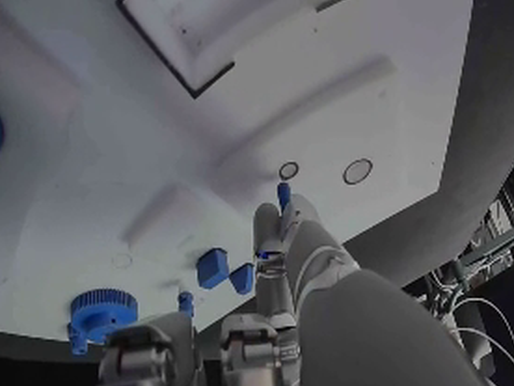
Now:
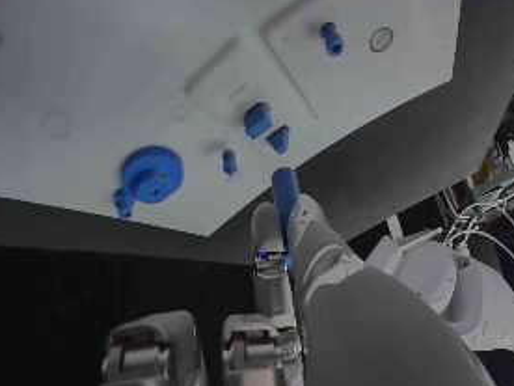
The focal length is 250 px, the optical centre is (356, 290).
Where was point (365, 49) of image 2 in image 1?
[338, 183]
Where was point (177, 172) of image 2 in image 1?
[130, 314]
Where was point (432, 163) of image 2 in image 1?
[416, 257]
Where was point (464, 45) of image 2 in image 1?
[455, 154]
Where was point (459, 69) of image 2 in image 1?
[446, 178]
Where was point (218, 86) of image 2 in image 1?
[162, 237]
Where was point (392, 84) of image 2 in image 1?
[371, 206]
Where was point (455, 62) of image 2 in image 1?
[443, 174]
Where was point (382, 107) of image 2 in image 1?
[361, 226]
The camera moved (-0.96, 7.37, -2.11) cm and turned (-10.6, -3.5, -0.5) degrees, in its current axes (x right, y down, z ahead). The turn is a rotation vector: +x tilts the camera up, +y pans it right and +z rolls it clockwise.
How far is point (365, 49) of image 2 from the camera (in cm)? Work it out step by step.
In image 1: (338, 183)
Lens distortion: too large to triangulate
Depth by eye ~ 17.9 cm
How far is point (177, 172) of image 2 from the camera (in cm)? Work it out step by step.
In image 1: (130, 314)
Lens distortion: too large to triangulate
Depth by eye ~ 19.3 cm
